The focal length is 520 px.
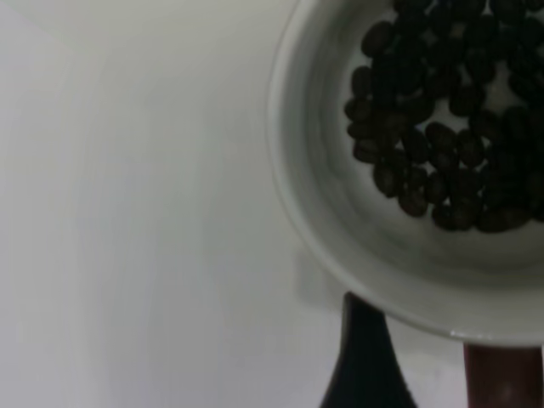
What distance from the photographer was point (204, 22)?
8.29 inches

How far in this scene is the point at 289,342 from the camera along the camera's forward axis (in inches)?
9.09

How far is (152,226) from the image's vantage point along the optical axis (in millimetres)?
240

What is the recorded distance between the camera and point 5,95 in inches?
9.78

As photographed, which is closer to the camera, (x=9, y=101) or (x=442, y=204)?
(x=442, y=204)

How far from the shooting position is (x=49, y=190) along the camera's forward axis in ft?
0.83

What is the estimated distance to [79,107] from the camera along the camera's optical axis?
0.24 m

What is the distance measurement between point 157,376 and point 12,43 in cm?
17.1

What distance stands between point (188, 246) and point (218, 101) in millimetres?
67

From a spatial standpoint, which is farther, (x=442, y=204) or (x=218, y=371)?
(x=218, y=371)

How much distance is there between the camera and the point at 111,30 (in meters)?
0.22

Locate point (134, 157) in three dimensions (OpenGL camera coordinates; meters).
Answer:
(-0.064, 0.024, -0.235)

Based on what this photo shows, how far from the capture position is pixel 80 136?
24.1 centimetres

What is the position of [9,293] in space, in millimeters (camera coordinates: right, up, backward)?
(-140, -44, -275)

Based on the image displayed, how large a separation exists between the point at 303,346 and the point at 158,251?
0.259ft

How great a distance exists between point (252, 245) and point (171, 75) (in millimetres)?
80

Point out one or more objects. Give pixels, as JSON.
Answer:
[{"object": "red cup", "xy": [340, 229]}]

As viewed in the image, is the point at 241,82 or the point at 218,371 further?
the point at 218,371
